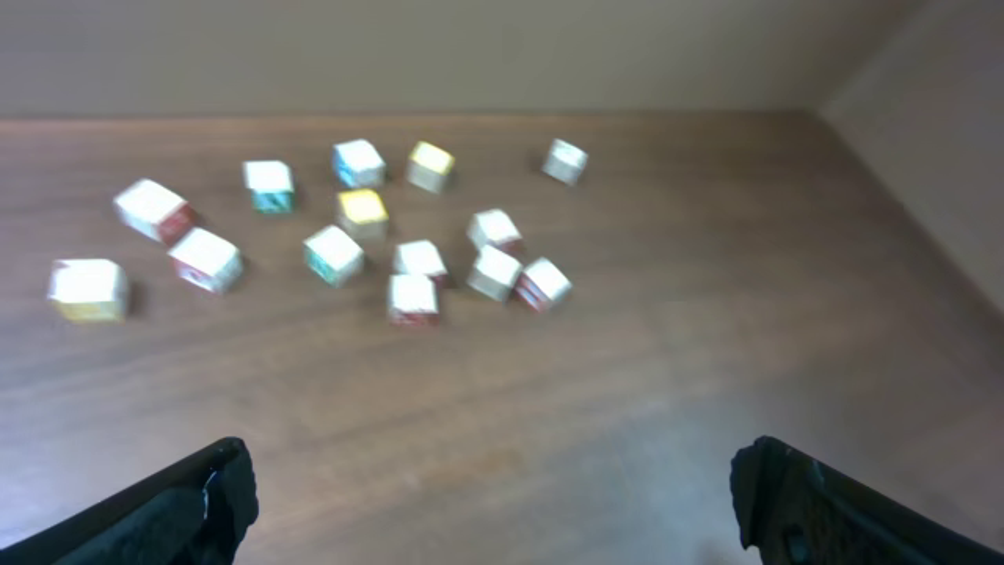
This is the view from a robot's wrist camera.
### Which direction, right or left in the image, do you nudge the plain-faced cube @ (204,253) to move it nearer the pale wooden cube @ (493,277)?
right

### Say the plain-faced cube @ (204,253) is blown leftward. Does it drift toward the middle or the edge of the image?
the edge

